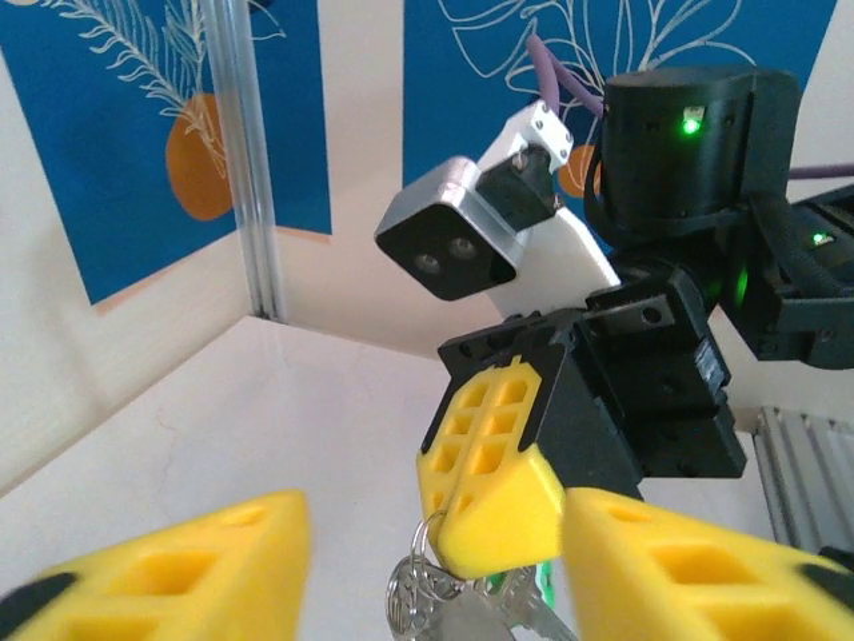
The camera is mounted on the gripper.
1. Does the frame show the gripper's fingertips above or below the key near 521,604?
above
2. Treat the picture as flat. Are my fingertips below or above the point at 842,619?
above
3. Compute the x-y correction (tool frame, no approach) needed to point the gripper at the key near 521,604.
right 2.6 cm, down 7.1 cm
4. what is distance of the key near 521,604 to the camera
15.5 cm
